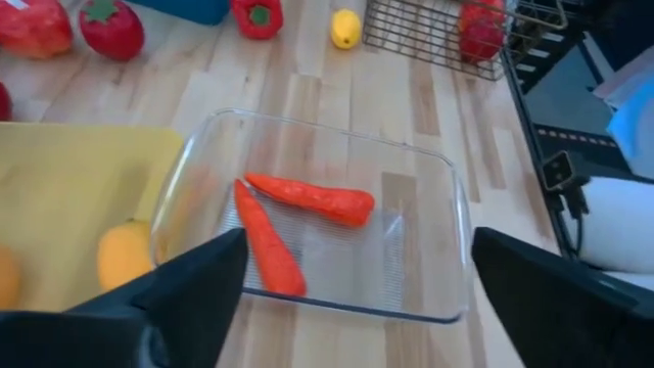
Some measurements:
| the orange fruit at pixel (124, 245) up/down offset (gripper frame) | 3.2 inches down. |
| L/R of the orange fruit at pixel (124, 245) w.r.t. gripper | Left. |
